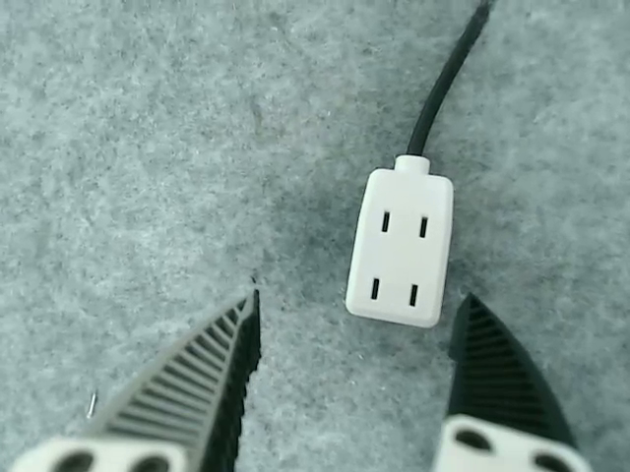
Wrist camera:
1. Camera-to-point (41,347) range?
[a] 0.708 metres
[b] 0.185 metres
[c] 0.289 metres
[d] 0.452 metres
[b]
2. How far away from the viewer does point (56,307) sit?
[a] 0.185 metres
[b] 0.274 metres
[a]
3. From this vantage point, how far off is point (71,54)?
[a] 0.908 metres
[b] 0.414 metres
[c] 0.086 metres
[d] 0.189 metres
[d]
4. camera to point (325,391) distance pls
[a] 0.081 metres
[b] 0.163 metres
[b]
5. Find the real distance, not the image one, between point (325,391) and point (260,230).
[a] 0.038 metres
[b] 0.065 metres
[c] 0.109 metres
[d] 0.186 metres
[b]
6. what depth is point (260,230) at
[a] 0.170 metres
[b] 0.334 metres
[a]
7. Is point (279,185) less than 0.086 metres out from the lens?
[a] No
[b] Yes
[a]
